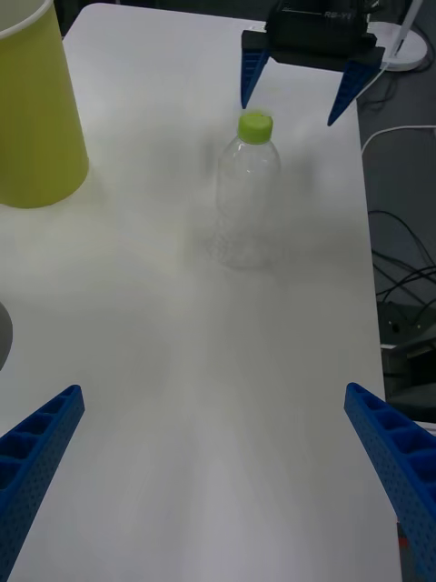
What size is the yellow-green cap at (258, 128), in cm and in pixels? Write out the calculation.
True size: about 2.8 cm
Endpoints: (238, 128), (272, 128)
Apparent size = 272 - 238 = 34 px
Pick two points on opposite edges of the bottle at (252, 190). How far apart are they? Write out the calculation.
True size: about 5.8 cm
Endpoints: (217, 188), (274, 192)
Apparent size = sqrt((274 - 217)^2 + (192 - 188)^2) = 57 px
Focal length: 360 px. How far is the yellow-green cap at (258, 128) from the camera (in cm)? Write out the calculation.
Depth = focal length * true size / apparent size = 360 * 2.8 / 34 = 29.6 cm
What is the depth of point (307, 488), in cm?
35.0
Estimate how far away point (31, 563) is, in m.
0.322
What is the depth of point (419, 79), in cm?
200.3
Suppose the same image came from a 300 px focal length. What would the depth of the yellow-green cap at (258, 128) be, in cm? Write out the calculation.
Depth = focal length * true size / apparent size = 300 * 2.8 / 34 = 24.7 cm
